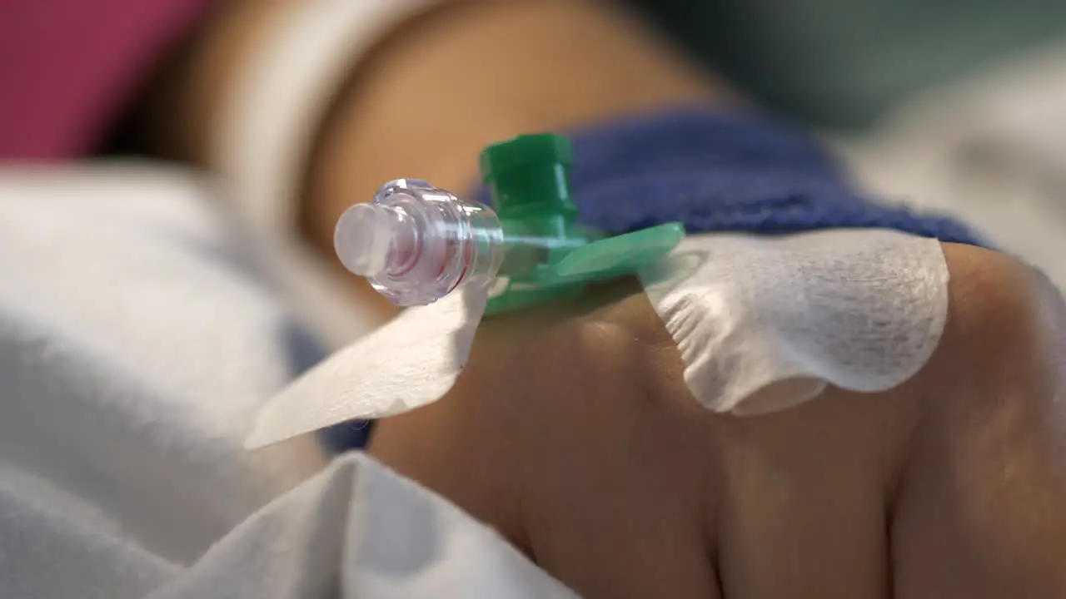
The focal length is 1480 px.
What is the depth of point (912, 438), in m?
0.16
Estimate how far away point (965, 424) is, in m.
0.16
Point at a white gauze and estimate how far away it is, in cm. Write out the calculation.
Location: (799, 313)
Edges: (665, 323), (946, 302)
Size in the image = √((946 - 665)² + (323 - 302)²) = 282 px
Physical size ≈ 3.0 cm
Depth = focal length · physical size / size in the image = 1480 · 3.0 / 282 = 15.7 cm
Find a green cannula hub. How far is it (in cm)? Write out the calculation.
Location: (555, 227)
Edges: (482, 152), (608, 279)
Size in the image = √((608 - 482)² + (279 - 152)²) = 179 px
Physical size ≈ 2.1 cm
Depth = focal length · physical size / size in the image = 1480 · 2.1 / 179 = 17.4 cm
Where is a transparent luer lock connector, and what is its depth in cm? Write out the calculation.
Location: (419, 243)
Edges: (334, 237), (502, 247)
Size in the image = √((502 - 334)² + (247 - 237)²) = 168 px
Physical size ≈ 1.8 cm
Depth = focal length · physical size / size in the image = 1480 · 1.8 / 168 = 15.9 cm
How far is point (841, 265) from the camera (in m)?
0.17
